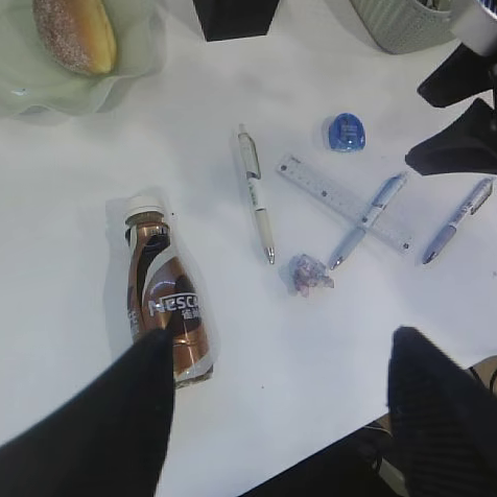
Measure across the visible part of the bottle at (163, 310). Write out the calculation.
True size ≈ 16.5 cm
Edges: (138, 196), (181, 385)
Size in the image = √((181 - 138)² + (385 - 196)²) = 194 px
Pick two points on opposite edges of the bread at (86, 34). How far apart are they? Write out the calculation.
True size ≈ 6.5 cm
Edges: (40, 34), (113, 34)
Size in the image = 113 - 40 = 73 px
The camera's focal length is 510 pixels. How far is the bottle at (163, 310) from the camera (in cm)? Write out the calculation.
Distance = focal length · true size / size in the image = 510 · 16.5 / 194 = 43.4 cm
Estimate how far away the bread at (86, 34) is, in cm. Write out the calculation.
Distance = focal length · true size / size in the image = 510 · 6.5 / 73 = 45.4 cm
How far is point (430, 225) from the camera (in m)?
0.563
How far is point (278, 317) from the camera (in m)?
0.486
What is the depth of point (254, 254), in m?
0.498
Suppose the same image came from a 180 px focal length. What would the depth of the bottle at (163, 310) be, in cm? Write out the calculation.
Distance = focal length · true size / size in the image = 180 · 16.5 / 194 = 15.3 cm
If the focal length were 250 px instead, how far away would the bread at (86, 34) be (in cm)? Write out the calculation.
Distance = focal length · true size / size in the image = 250 · 6.5 / 73 = 22.3 cm
